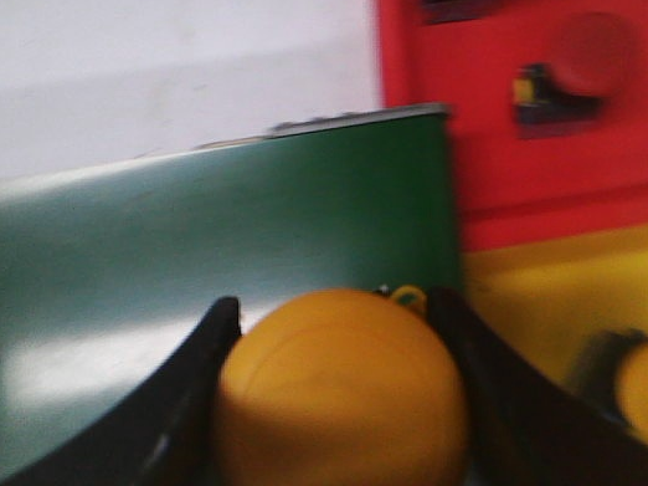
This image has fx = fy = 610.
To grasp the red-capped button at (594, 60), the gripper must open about 3.5 cm.
